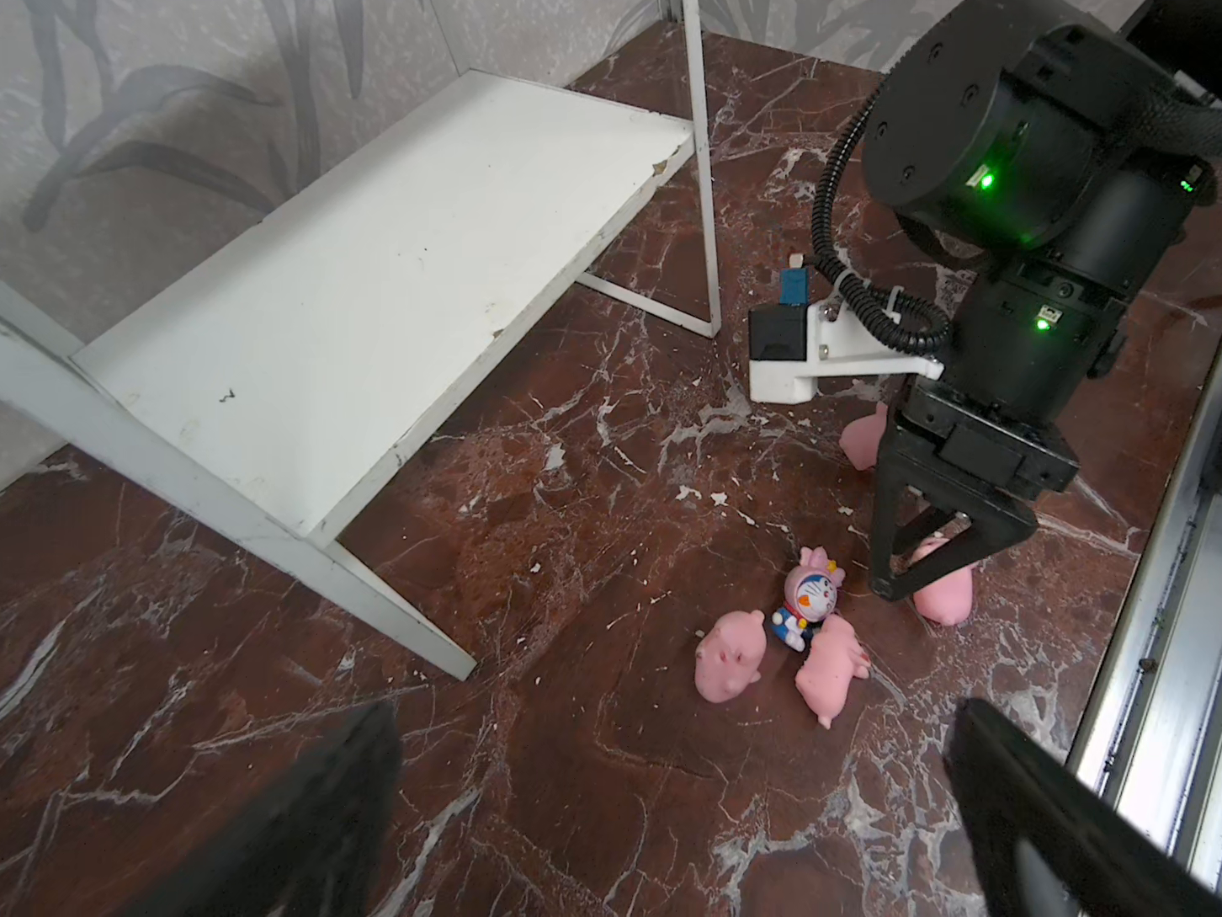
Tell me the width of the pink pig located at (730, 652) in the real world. In reality, the pink pig located at (730, 652) is 1.4in wide.
